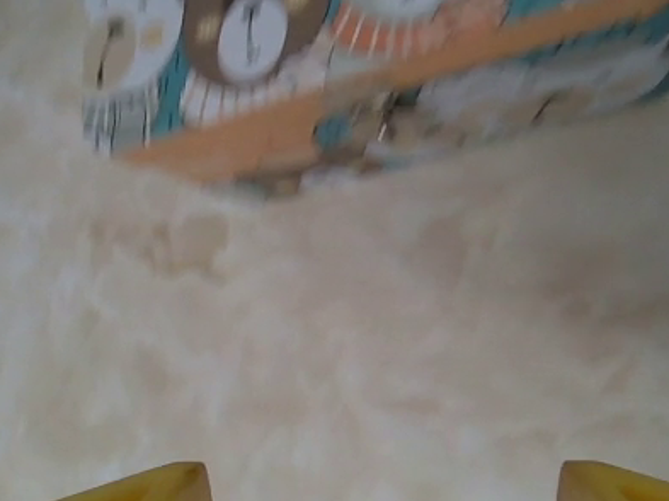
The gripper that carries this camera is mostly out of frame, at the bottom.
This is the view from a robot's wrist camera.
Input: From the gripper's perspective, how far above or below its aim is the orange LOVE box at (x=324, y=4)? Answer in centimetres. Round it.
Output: 5 up
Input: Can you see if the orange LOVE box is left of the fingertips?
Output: yes
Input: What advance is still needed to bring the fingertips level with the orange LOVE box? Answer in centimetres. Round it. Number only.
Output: 12
